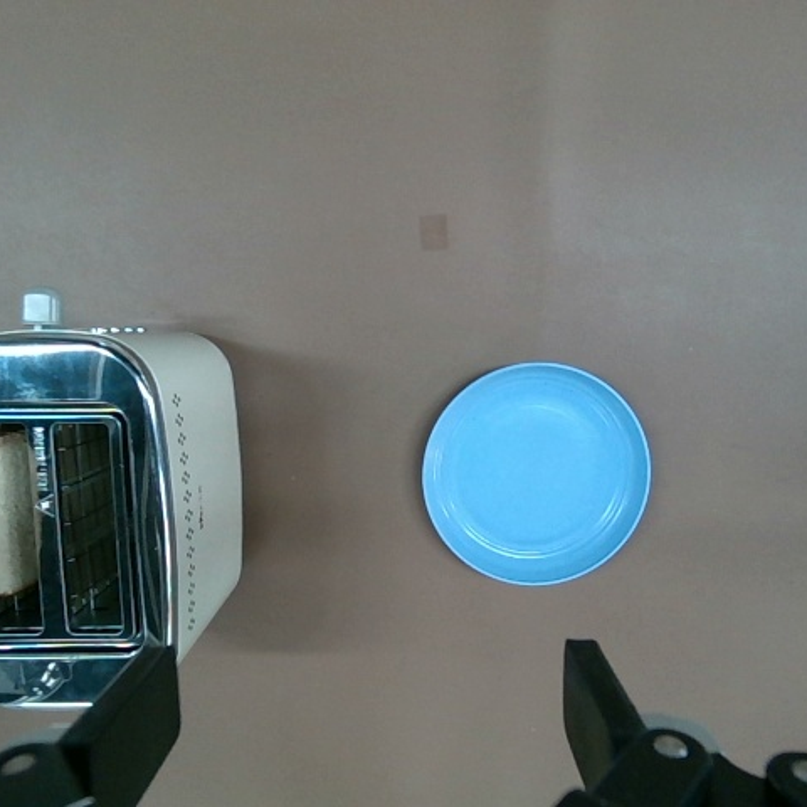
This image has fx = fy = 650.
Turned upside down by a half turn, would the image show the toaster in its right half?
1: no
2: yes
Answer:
2: yes
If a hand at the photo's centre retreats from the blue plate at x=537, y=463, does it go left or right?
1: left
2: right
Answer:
1: left
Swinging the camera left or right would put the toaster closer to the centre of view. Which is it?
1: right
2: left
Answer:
2: left
